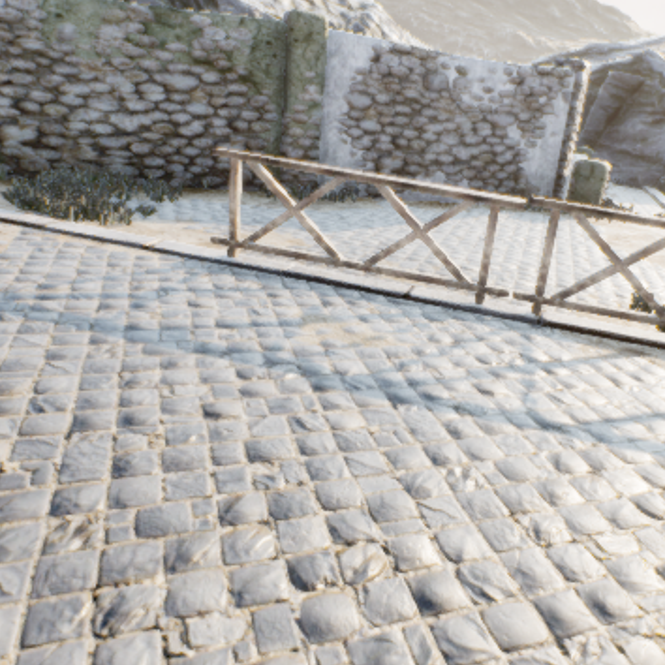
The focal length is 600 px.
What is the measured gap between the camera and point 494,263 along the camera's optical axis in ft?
26.5

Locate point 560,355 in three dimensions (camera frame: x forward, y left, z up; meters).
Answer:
(5.28, -2.10, -0.21)

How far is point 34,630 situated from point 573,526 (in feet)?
8.16

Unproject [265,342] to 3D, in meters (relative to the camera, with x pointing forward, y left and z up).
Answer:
(5.11, 0.52, -0.07)

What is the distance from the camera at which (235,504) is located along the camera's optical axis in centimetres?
322

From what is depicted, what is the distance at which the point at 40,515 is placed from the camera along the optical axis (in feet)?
10.2

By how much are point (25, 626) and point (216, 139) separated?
9.69 m

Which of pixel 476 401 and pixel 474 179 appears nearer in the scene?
pixel 476 401

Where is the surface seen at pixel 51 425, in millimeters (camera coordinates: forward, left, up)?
(3809, 1608, -529)

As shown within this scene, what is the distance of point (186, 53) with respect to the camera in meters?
10.4

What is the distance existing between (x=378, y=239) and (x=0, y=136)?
635 cm

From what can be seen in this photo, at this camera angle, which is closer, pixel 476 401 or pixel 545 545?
pixel 545 545

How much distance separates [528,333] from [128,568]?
4.19m

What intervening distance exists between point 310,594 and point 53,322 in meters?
3.52

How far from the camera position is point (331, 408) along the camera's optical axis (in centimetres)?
417

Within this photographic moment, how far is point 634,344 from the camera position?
5672 mm

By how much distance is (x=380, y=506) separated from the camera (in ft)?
10.6

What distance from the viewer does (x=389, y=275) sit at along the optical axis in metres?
6.52

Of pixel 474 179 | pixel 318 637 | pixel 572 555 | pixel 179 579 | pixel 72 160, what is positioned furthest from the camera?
pixel 474 179

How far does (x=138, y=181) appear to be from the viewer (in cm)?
1097

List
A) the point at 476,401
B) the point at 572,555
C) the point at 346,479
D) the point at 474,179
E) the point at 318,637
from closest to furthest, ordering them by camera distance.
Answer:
the point at 318,637
the point at 572,555
the point at 346,479
the point at 476,401
the point at 474,179

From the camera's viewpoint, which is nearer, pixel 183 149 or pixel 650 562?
pixel 650 562

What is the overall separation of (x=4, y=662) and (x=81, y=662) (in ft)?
0.85
